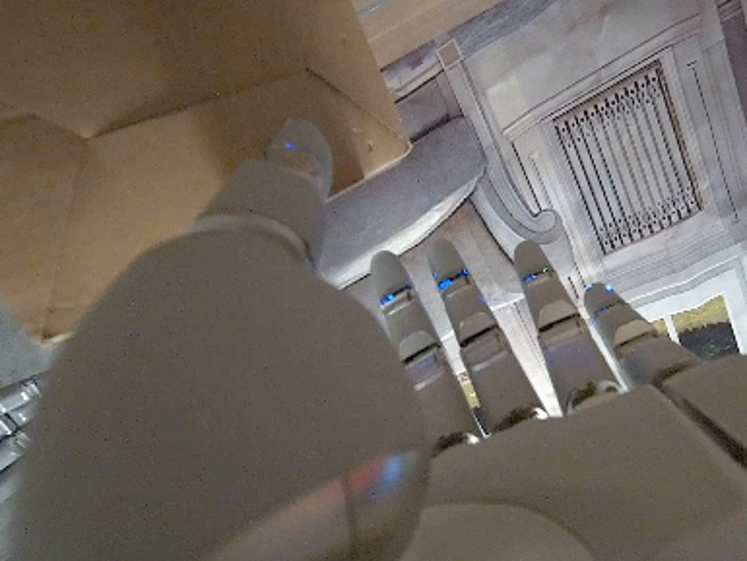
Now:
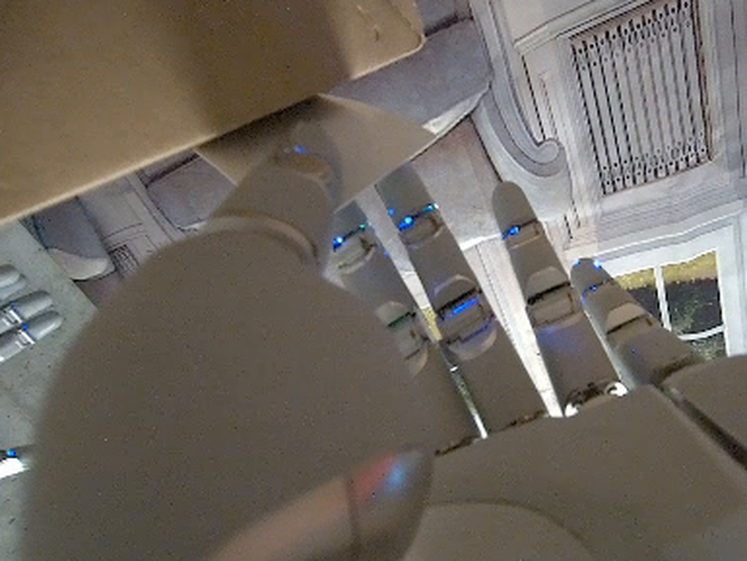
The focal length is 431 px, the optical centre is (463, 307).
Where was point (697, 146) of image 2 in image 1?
[686, 199]
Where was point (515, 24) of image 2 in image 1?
[501, 115]
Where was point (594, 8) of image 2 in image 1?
[571, 93]
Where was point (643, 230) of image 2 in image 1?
[647, 282]
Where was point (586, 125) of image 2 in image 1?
[578, 193]
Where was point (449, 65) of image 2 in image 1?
[446, 157]
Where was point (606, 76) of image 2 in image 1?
[590, 149]
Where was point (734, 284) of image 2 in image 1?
out of view
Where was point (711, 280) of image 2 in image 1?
[723, 324]
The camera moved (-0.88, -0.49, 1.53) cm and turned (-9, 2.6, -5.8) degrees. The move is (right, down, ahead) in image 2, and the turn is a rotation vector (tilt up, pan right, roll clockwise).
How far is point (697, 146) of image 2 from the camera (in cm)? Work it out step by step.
Match in image 1: (686, 199)
Lens distortion: small, but non-square pixels can throw off triangulation
Estimated depth ~ 55.5 cm
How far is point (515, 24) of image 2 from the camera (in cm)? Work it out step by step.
Match in image 1: (501, 115)
Lens distortion: small, but non-square pixels can throw off triangulation
Estimated depth ~ 51.9 cm
